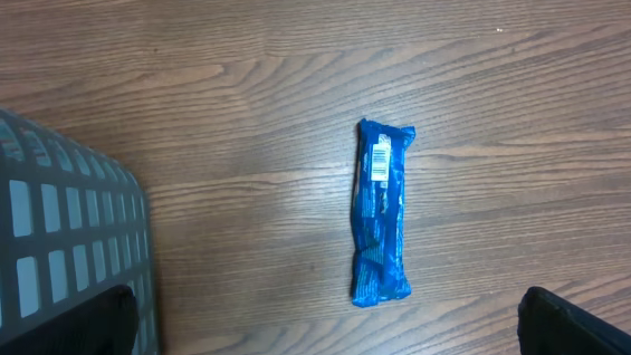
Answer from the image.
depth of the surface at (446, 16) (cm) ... 40.7
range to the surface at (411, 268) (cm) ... 38.8
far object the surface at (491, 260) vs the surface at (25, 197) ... surface at (491, 260)
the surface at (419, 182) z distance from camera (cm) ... 39.4
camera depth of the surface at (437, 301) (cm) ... 38.6
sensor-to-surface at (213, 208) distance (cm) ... 38.6
